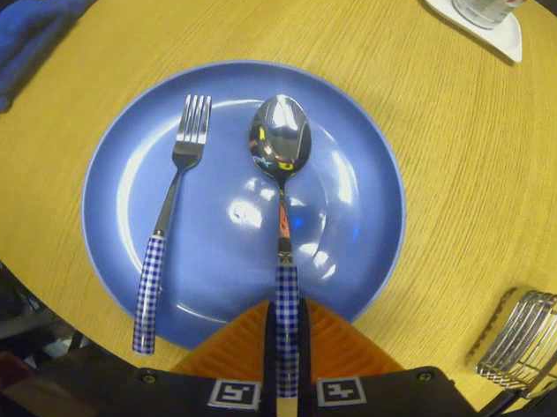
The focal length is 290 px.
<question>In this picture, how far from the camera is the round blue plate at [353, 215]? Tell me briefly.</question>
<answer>Maybe 0.177 m.</answer>
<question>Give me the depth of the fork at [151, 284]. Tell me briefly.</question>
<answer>Around 0.149 m.</answer>
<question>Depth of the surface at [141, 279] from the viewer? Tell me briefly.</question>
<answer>The camera is 0.149 m from the surface at [141, 279].</answer>
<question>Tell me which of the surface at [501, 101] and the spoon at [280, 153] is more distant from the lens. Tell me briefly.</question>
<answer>Probably the surface at [501, 101].</answer>
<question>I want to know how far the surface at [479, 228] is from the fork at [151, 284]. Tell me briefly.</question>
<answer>That's roughly 0.233 m.</answer>
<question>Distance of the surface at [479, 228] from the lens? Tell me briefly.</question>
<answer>Approximately 0.187 m.</answer>
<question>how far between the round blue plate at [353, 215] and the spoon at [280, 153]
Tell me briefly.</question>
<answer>It comes to 0.063 m.</answer>
